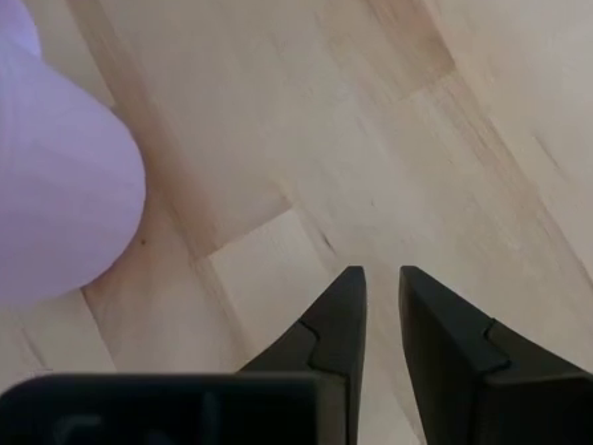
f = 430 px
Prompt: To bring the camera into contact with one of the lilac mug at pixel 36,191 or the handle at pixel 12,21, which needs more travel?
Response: The handle

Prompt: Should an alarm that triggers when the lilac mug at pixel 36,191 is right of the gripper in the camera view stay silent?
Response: Yes

